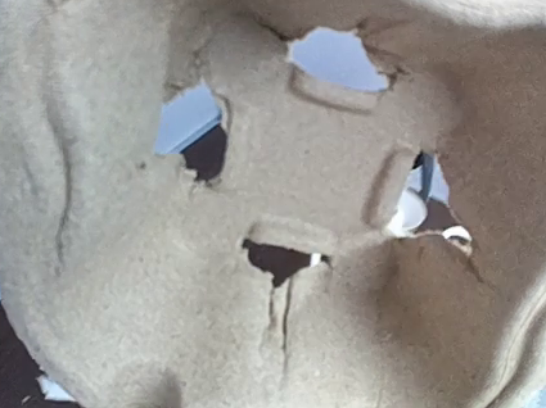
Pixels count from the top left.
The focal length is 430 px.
the depth at pixel (220,229)?
Answer:
96 mm
Find the distance between pixel (422,57) and the camera.
Answer:
73 mm
Determine whether pixel (192,293) or pixel (526,208) is closer to the camera.
Answer:
Pixel (526,208)
For the log: distance between pixel (486,403) and pixel (402,108)?
Answer:
62 mm
100 mm: is pixel (402,108) farther than that from the camera?
Answer:
No
